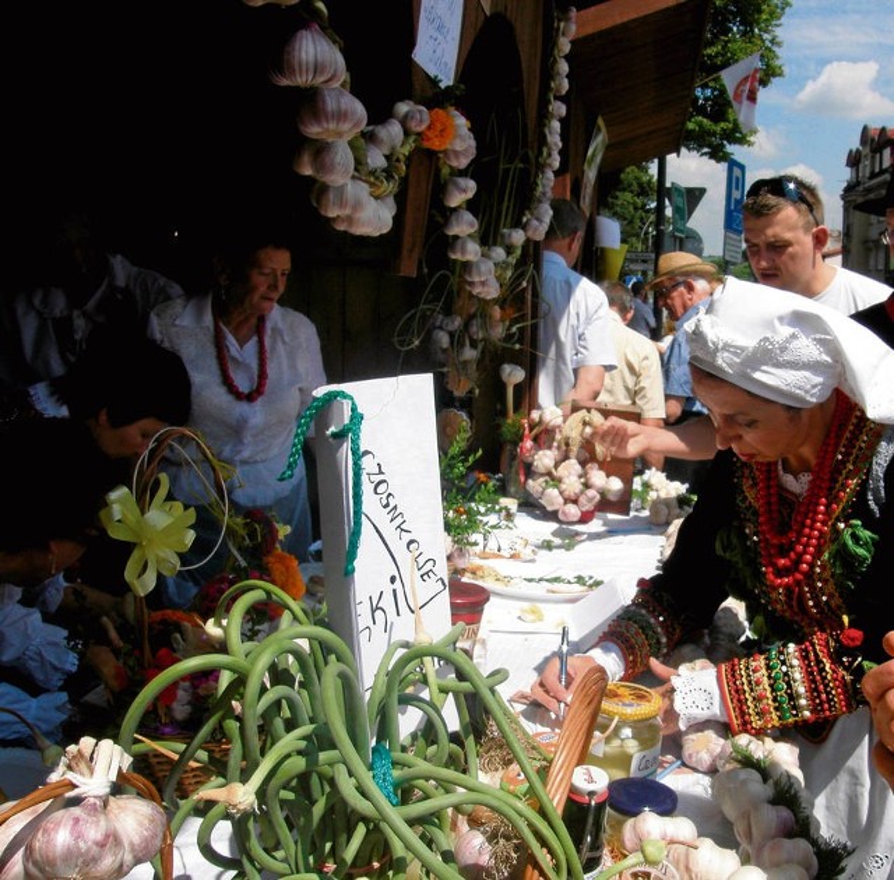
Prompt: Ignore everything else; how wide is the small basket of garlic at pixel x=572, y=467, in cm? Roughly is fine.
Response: About 23cm across.

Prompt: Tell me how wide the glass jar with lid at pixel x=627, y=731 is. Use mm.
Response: Roughly 74mm.

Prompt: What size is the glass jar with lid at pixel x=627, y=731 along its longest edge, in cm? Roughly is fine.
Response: It's about 11cm long.

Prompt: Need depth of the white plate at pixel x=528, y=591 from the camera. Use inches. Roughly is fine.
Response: The white plate at pixel x=528, y=591 sits about 86in away.

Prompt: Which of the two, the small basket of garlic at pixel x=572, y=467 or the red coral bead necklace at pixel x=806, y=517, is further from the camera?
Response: The small basket of garlic is the more distant one.

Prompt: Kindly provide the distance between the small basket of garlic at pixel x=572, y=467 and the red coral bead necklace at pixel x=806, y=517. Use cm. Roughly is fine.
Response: roughly 114cm

